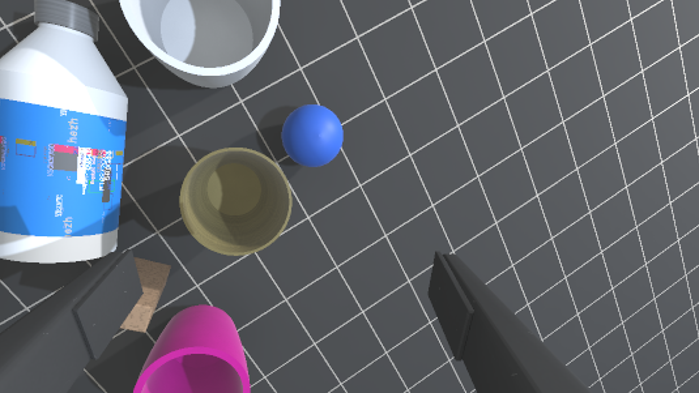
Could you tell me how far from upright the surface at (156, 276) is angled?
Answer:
~0 degrees
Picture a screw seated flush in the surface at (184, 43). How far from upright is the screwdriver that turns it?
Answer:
~0 degrees
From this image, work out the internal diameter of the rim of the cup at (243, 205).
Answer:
~6.1 cm
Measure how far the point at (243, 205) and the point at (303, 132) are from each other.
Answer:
~7.8 cm
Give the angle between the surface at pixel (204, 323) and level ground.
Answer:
~85 degrees
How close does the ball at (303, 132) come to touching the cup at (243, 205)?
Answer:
~2.0 cm
